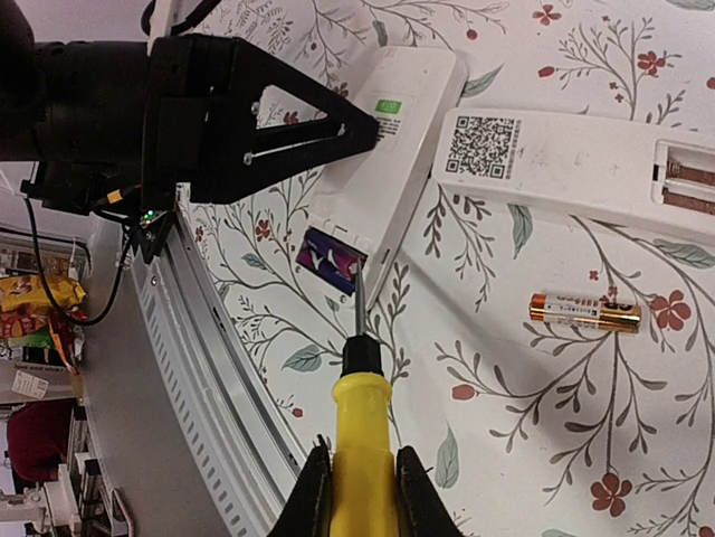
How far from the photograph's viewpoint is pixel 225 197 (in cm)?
14.8

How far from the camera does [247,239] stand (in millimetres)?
260

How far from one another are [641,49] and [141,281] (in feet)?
1.531

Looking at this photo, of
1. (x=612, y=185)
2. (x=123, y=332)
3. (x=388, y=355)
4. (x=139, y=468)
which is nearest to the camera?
(x=612, y=185)

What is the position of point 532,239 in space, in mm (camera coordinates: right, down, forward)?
(70, -11, 144)

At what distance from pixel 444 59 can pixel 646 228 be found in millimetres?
117

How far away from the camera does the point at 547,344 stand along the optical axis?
134 millimetres

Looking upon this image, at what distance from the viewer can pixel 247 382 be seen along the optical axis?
243 mm

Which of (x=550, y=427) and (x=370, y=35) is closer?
(x=550, y=427)

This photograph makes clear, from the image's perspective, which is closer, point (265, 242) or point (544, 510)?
point (544, 510)

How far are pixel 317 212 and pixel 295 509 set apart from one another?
153 mm

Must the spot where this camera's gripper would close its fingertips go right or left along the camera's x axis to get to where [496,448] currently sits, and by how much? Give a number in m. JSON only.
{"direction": "right", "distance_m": 0.056}

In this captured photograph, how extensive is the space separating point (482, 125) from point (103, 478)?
2.346 feet

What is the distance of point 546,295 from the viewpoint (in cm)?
13.1

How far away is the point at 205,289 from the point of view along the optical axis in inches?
11.42

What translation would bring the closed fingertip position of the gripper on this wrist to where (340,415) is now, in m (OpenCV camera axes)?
(-0.007, -0.010, 0.011)

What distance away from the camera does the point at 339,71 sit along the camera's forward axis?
22.7 cm

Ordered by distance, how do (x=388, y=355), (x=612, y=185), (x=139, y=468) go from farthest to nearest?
(x=139, y=468) > (x=388, y=355) > (x=612, y=185)

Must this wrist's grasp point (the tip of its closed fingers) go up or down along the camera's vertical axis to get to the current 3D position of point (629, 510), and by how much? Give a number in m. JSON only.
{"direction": "down", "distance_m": 0.041}

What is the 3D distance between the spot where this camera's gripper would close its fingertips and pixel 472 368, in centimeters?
7.6

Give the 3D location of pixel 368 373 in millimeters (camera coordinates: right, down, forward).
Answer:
(3, 32, 112)

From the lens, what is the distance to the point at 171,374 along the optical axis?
0.312 meters

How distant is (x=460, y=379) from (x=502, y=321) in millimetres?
31

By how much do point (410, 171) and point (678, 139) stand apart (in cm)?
11.2

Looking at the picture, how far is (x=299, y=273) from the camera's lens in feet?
0.731

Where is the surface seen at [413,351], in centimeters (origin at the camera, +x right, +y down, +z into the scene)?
(2.5, 3.9, 17.1)

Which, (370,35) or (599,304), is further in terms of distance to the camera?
(370,35)
